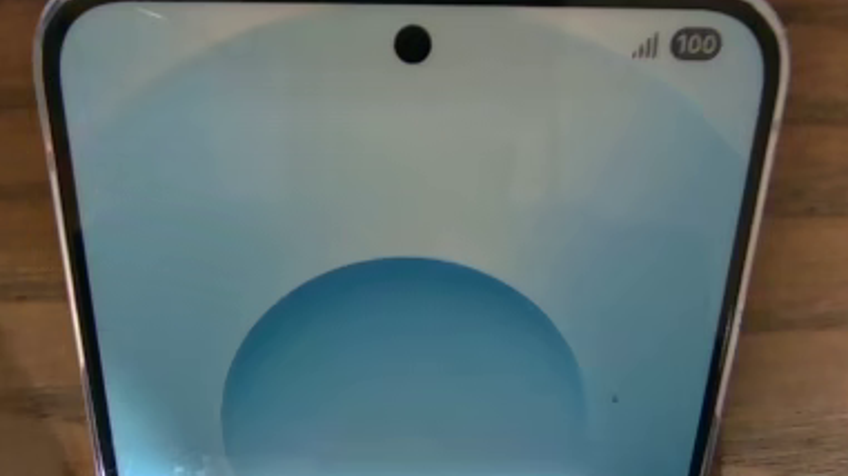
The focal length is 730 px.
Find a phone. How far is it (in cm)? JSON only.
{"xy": [410, 174], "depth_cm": 7.2}
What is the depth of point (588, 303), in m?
0.08
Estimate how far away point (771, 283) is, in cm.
8.4
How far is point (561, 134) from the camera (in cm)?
7.1
